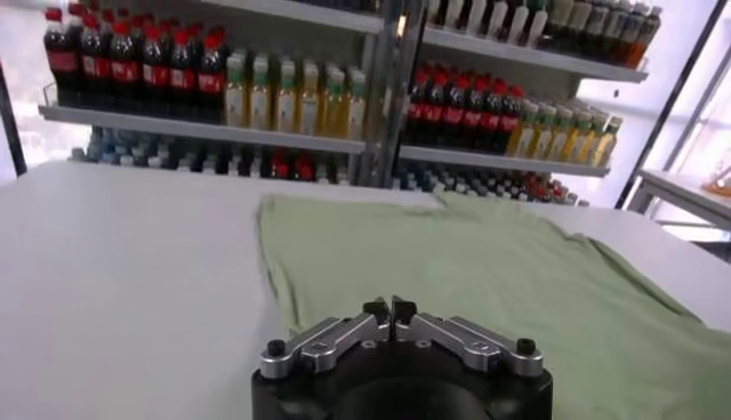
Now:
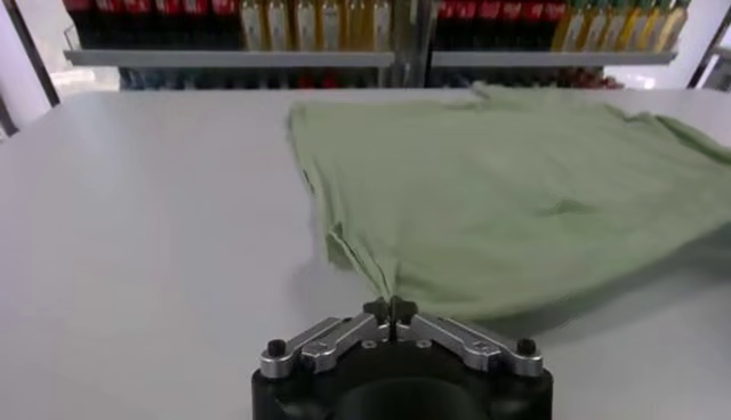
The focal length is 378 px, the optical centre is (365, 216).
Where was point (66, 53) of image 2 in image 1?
[41, 108]
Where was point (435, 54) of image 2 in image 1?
[403, 147]
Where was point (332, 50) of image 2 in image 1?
[308, 134]
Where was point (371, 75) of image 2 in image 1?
[342, 160]
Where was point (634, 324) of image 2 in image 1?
out of view
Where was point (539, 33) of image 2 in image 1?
[496, 140]
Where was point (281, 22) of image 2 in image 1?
[262, 104]
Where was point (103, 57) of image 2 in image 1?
[78, 116]
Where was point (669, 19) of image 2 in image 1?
[602, 141]
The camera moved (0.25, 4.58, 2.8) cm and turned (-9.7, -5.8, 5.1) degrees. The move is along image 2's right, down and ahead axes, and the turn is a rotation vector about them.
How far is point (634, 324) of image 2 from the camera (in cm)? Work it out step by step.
In image 1: out of view, so can't triangulate
Depth ≈ 27.7 cm
